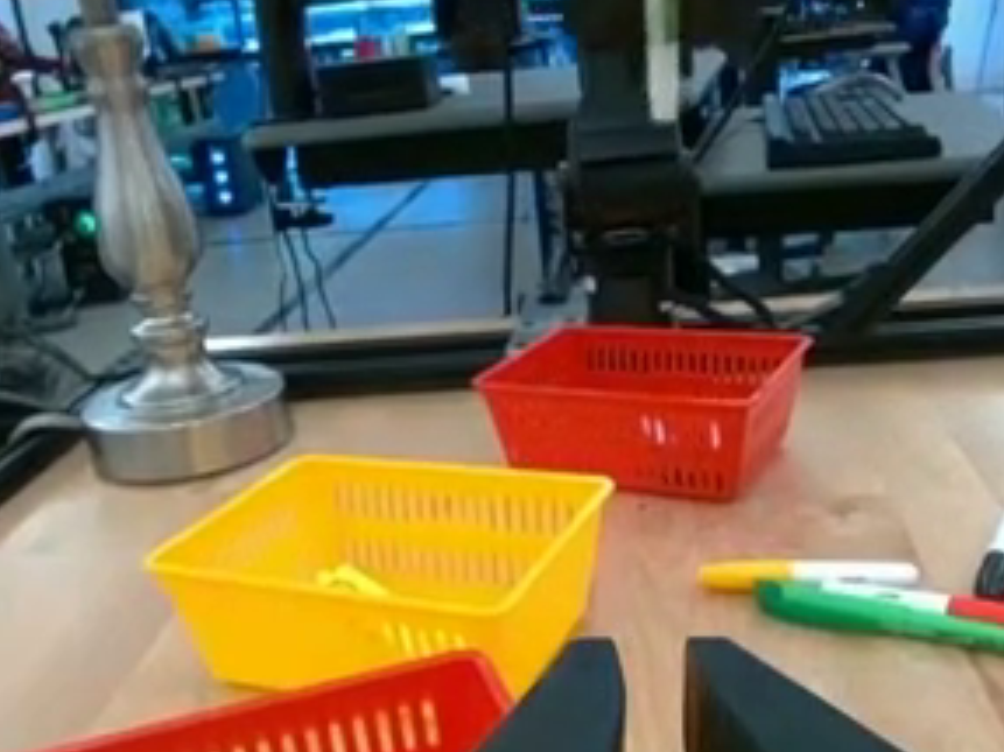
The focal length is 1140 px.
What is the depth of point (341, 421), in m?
0.748
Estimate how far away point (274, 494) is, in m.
0.501
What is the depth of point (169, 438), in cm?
66.6
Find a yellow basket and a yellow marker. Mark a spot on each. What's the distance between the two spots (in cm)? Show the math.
Yellow basket: at (376, 561), depth ≈ 51.6 cm
Yellow marker: at (725, 575), depth ≈ 48.4 cm
Gap in the image plane ≈ 15.3 cm
Depth gap = 51.6 − 48.4 = 3.2 cm
Distance = √(gap in the image plane² + depth gap²) = √(15.3² + 3.2²) = 15.6 cm
